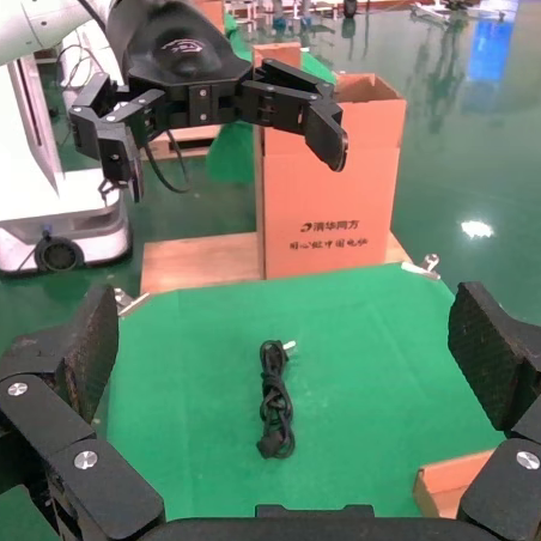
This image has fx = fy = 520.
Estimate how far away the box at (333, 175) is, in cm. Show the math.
Actual size ≈ 42.4 cm
Endpoints: (257, 178), (396, 173)
Size in pixels = sqrt((396 - 257)^2 + (178 - 173)^2) = 139 px
Depth = focal length * actual size / size in pixels = 520 * 42.4 / 139 = 158.6 cm
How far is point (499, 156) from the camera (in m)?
2.95
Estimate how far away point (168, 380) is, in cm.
77.9
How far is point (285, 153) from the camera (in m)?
1.48
